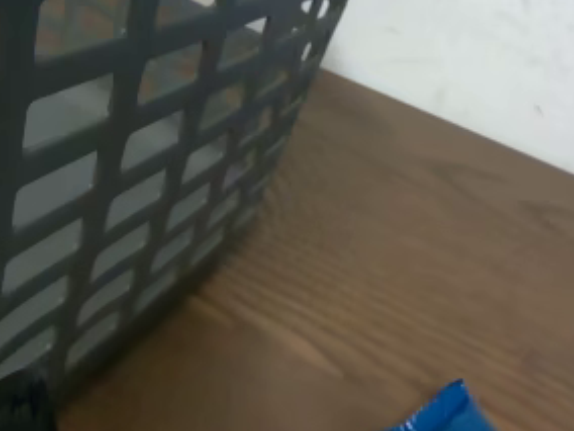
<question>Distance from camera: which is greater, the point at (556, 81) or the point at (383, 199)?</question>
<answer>Of the point at (556, 81) and the point at (383, 199), the one farther from the camera is the point at (556, 81).</answer>
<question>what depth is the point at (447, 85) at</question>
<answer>The photo places the point at (447, 85) at a depth of 59.4 centimeters.</answer>
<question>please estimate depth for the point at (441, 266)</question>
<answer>Seen from the camera, the point at (441, 266) lies at a depth of 42.0 centimeters.</answer>
